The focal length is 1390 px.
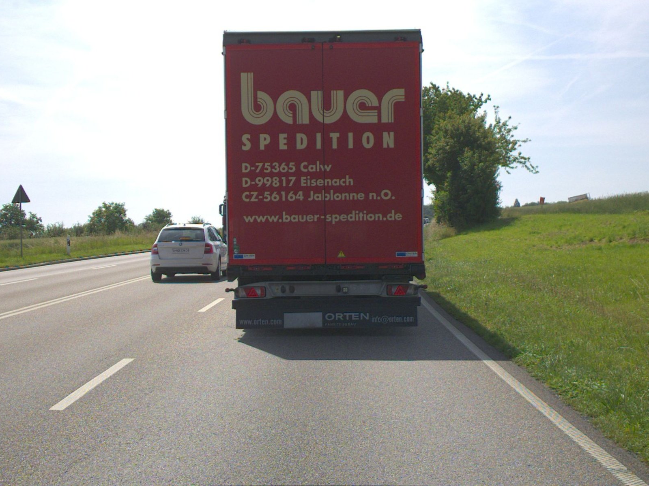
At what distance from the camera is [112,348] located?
16.5 m

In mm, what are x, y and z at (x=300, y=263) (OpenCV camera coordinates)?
(-300, 252, 17430)

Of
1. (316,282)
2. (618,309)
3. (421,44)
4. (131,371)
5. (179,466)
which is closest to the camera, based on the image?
(179,466)

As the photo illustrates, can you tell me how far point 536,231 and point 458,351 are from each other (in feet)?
190

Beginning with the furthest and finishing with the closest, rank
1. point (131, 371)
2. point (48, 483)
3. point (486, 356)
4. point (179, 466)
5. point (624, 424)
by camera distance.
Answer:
1. point (486, 356)
2. point (131, 371)
3. point (624, 424)
4. point (179, 466)
5. point (48, 483)

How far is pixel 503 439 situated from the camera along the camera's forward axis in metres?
9.71

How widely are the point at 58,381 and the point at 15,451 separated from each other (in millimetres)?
3935

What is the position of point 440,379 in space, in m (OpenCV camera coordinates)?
(1.10, 1.30, 13.27)

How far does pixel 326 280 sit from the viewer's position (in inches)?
772

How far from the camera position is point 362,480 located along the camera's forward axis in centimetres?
812

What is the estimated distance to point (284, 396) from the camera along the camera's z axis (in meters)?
11.9

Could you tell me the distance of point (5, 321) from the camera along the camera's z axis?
21.1 metres

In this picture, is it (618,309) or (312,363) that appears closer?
(312,363)

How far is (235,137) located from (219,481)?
9345 mm

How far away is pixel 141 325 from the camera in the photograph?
20.1 meters

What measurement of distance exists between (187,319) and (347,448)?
39.2 feet

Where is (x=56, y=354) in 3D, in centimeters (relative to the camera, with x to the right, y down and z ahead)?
(-305, 127, 1583)

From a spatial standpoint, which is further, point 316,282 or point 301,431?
point 316,282

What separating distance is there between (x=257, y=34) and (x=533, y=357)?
5.53 m

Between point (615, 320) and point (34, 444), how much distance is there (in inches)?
461

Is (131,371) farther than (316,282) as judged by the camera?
No

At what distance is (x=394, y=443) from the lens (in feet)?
31.3

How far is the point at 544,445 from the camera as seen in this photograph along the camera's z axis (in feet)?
31.1
